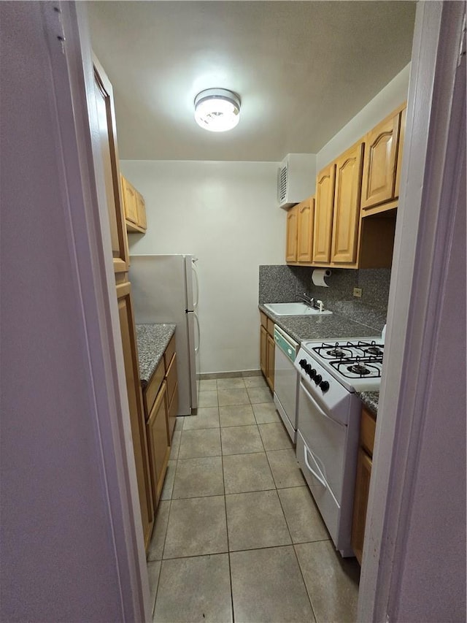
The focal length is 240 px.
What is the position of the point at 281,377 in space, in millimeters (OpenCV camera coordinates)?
(429, 589, 2154)

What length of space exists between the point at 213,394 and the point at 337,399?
198 centimetres

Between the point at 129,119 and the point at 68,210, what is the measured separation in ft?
6.78

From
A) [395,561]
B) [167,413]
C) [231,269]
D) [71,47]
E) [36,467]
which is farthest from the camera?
[231,269]

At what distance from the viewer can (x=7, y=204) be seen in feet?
1.49

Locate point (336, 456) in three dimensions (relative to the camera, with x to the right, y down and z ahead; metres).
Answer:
(0.50, 0.71, 1.17)

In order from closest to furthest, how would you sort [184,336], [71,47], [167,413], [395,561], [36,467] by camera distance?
[71,47], [36,467], [395,561], [167,413], [184,336]

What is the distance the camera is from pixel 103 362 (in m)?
0.56

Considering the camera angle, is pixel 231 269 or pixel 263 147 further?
pixel 231 269

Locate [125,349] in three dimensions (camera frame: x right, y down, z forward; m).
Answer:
(-0.41, 0.14, 0.91)

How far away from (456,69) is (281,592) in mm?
1873

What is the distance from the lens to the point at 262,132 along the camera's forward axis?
2.17 m

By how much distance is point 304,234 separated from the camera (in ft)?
8.11

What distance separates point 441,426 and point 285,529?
1250 mm

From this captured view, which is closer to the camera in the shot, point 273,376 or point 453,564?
point 453,564

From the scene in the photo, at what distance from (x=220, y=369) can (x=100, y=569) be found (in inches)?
100

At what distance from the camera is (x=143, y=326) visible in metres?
2.16

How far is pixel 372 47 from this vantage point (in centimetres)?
130

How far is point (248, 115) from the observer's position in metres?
1.89

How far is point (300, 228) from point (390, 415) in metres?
2.26

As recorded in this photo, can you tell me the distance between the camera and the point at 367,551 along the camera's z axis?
78 cm

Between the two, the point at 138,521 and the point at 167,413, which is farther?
the point at 167,413

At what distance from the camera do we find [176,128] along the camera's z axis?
6.86 ft
